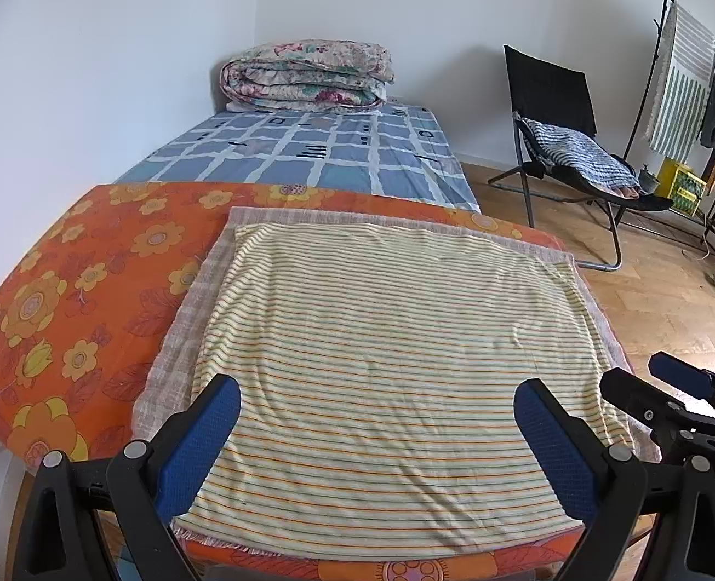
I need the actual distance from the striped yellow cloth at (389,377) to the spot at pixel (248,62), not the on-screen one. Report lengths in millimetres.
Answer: 1353 millimeters
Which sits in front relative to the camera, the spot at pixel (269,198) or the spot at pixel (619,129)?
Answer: The spot at pixel (269,198)
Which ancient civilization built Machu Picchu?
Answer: The Inca
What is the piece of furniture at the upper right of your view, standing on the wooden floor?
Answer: It is a black folding chair with some fabric lying on its seat.
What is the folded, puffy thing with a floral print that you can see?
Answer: A folded quilt
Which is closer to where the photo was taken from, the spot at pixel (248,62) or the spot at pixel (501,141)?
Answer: The spot at pixel (248,62)
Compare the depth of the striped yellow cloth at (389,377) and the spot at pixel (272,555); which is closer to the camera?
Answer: The spot at pixel (272,555)
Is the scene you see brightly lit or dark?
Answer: Brightly lit
